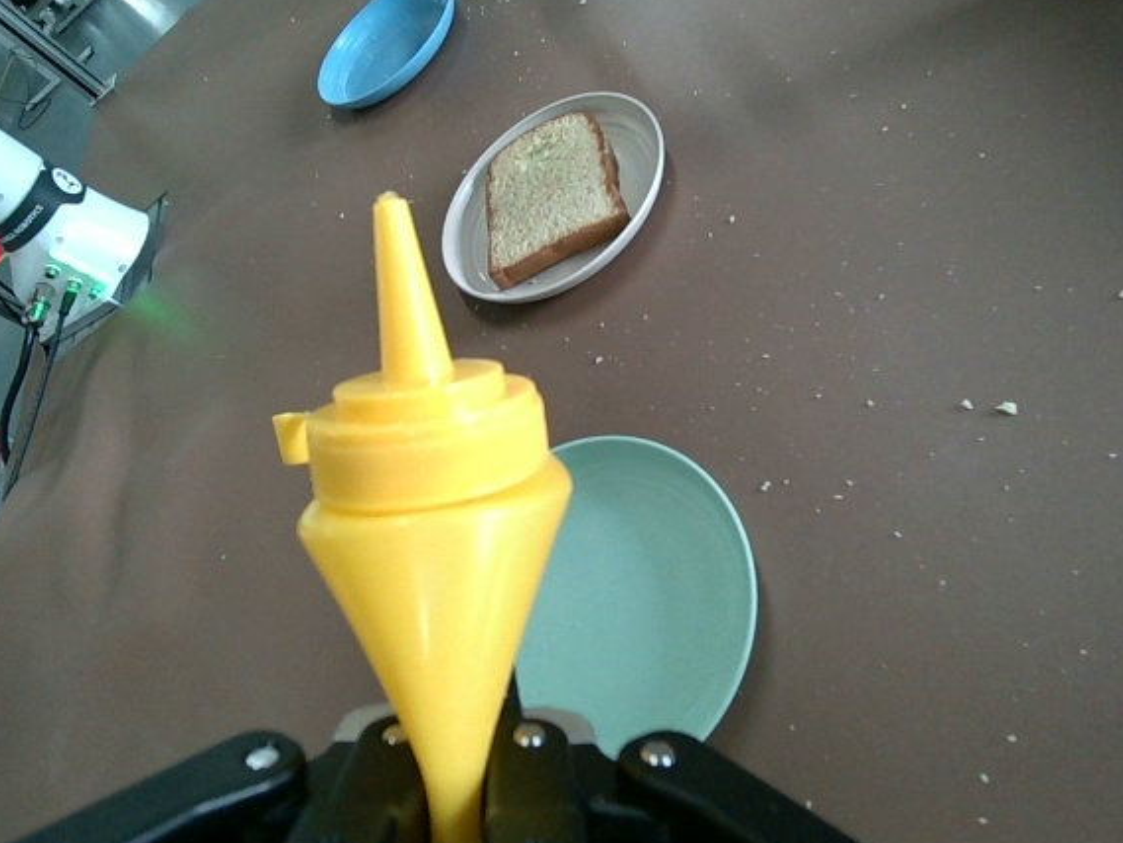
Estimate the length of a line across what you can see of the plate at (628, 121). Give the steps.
Physical size ≈ 19.8 cm
Edges: (464, 290), (647, 107)
Size in the image = √((647 − 464)² + (290 − 107)²) = 259 px
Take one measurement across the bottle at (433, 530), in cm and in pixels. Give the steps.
Physical size ≈ 4.1 cm
Edges: (323, 575), (567, 477)
Size in the image = √((567 − 323)² + (575 − 477)²) = 263 px
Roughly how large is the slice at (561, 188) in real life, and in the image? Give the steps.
Physical size ≈ 11.2 cm
Edges: (487, 223), (616, 163)
Size in the image = √((616 − 487)² + (223 − 163)²) = 142 px
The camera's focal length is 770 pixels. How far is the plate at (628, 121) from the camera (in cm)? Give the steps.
Distance from the camera = focal length × physical size ÷ size in the image = 770 × 19.8 ÷ 259 = 58.9 cm
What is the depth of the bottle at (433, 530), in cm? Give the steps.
Distance from the camera = focal length × physical size ÷ size in the image = 770 × 4.1 ÷ 263 = 12.0 cm
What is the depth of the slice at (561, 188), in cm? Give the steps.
Distance from the camera = focal length × physical size ÷ size in the image = 770 × 11.2 ÷ 142 = 60.7 cm
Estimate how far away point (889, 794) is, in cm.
32.7
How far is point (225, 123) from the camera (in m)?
1.08
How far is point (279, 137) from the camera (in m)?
0.96
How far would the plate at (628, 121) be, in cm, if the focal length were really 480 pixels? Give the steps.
Distance from the camera = focal length × physical size ÷ size in the image = 480 × 19.8 ÷ 259 = 36.7 cm
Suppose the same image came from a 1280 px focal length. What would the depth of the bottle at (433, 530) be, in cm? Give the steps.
Distance from the camera = focal length × physical size ÷ size in the image = 1280 × 4.1 ÷ 263 = 20.0 cm
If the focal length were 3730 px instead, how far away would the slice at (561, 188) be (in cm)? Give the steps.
Distance from the camera = focal length × physical size ÷ size in the image = 3730 × 11.2 ÷ 142 = 294.2 cm
